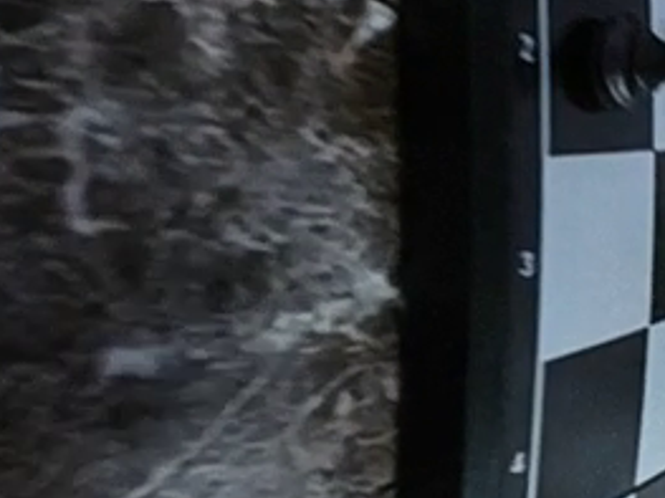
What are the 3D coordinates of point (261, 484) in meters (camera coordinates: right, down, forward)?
(-0.010, 0.034, 0.122)

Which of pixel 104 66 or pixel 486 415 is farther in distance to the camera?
pixel 486 415

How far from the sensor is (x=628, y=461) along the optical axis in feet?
0.505

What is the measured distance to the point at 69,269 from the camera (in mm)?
101

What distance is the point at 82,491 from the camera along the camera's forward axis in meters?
0.105

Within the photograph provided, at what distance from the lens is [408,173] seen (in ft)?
0.429

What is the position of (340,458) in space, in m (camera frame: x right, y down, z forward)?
(0.001, 0.032, 0.131)

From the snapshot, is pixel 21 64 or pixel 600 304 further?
pixel 600 304

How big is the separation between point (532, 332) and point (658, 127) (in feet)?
0.160

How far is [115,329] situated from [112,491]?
0.072 feet

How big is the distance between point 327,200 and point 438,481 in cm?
4.7

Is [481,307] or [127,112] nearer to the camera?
[127,112]

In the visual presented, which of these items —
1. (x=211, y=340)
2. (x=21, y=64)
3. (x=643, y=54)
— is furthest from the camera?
(x=643, y=54)

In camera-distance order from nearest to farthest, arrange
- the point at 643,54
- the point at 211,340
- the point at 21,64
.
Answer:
1. the point at 21,64
2. the point at 211,340
3. the point at 643,54

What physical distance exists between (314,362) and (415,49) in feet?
0.159

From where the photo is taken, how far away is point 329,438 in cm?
12.9

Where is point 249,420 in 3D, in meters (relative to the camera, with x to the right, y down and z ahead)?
(-0.011, 0.024, 0.120)

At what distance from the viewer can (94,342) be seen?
10.4cm

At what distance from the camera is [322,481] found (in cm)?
12.9

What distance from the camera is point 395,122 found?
0.131m

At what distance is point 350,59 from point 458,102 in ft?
0.056

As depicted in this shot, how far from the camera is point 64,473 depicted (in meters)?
0.103

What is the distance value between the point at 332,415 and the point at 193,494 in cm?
2.5
